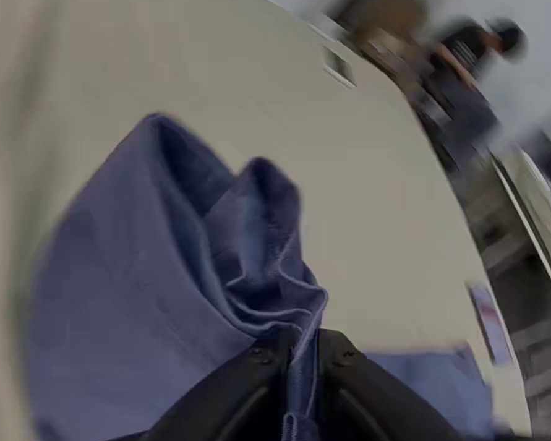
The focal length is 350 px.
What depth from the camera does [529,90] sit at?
105.29 inches

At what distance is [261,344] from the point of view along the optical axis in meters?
0.104

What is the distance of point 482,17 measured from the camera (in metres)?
2.160

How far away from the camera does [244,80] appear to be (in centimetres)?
54.9

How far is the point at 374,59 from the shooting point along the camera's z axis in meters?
2.254

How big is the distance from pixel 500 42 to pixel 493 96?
3.911 feet

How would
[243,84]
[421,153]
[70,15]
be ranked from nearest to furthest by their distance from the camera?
[70,15] < [243,84] < [421,153]

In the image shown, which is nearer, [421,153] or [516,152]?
[421,153]

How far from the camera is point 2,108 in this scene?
10.77 inches

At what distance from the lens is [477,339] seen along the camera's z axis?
49.4 centimetres

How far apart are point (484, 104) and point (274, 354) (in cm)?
243.3

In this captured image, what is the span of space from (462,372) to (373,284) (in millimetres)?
170

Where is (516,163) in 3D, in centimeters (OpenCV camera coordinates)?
(108.4, -23.5, 131.9)

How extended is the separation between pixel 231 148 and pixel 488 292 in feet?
1.801

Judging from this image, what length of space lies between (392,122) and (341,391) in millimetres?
844

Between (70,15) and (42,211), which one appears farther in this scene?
(70,15)

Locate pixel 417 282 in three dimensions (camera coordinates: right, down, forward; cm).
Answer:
(20.8, 9.5, 48.8)

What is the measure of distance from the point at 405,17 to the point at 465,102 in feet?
2.793

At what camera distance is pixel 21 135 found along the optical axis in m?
0.277

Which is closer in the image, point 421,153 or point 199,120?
point 199,120

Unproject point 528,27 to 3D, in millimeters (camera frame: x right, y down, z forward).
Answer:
(2160, -1620, 2161)

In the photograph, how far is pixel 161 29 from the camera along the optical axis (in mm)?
505

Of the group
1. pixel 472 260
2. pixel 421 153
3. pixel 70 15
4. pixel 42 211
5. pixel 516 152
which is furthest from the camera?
pixel 516 152
